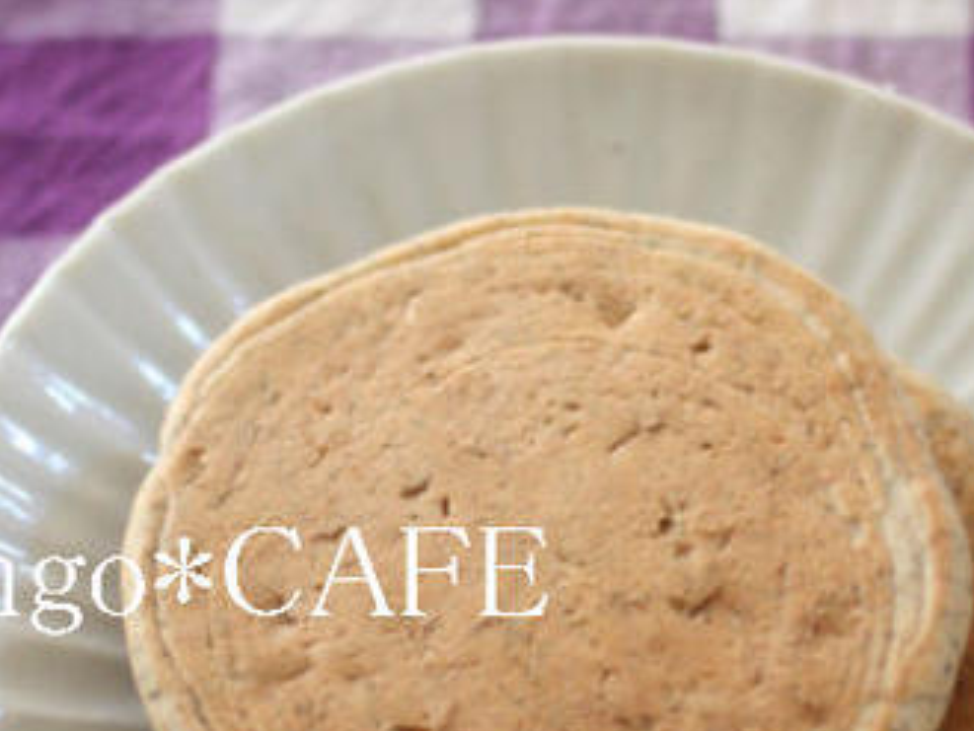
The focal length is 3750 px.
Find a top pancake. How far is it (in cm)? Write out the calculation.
Location: (646, 572)
Edge pixels: (137, 667), (948, 495)
Apparent size = sqrt((948 - 137)^2 + (667 - 495)^2) = 829 px
Actual size: about 11.0 cm
Distance from the camera = focal length * actual size / apparent size = 3750 * 11.0 / 829 = 49.8 cm
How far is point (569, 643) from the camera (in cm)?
49.2
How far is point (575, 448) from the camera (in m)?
0.51
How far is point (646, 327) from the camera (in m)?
0.52
